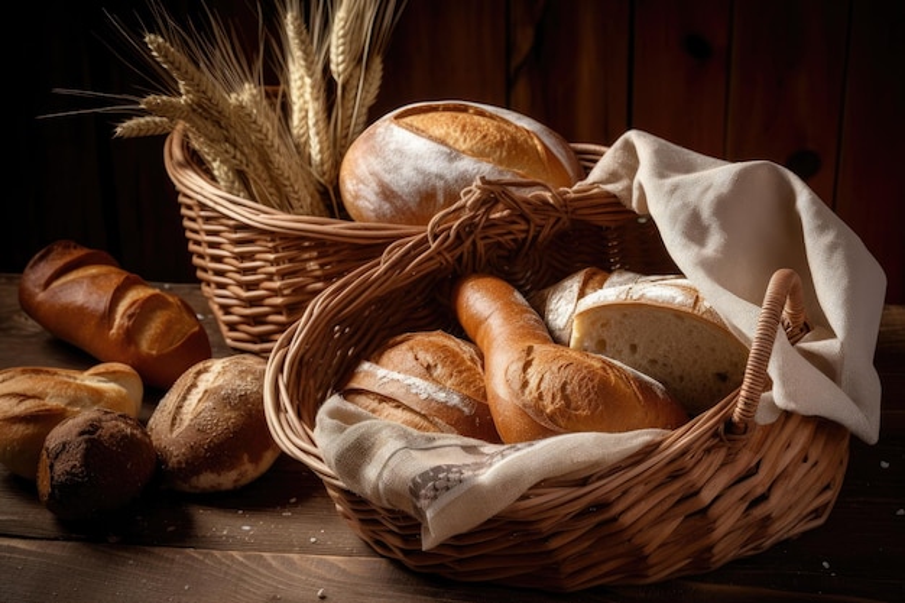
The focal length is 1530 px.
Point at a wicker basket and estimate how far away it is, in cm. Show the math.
Pixel: (590, 512)
Endpoints: (312, 304), (820, 521)
Span in the image = √((820 - 312)² + (521 - 304)²) = 552 px
Real span ≈ 38.8 cm
Depth = focal length · real span / span in the image = 1530 · 38.8 / 552 = 107.5 cm
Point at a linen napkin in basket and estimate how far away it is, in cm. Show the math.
Pixel: (726, 274)
Endpoints: (362, 495), (847, 230)
Span in the image = √((847 - 362)² + (495 - 230)²) = 553 px
Real span ≈ 40.6 cm
Depth = focal length · real span / span in the image = 1530 · 40.6 / 553 = 112.3 cm
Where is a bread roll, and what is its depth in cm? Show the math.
Pixel: (444, 159)
Endpoints: (340, 177), (563, 139)
Span in the image = √((563 - 340)² + (177 - 139)²) = 226 px
Real span ≈ 20.8 cm
Depth = focal length · real span / span in the image = 1530 · 20.8 / 226 = 140.8 cm
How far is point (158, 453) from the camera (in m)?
1.209
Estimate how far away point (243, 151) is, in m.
1.423
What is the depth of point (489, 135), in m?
1.417
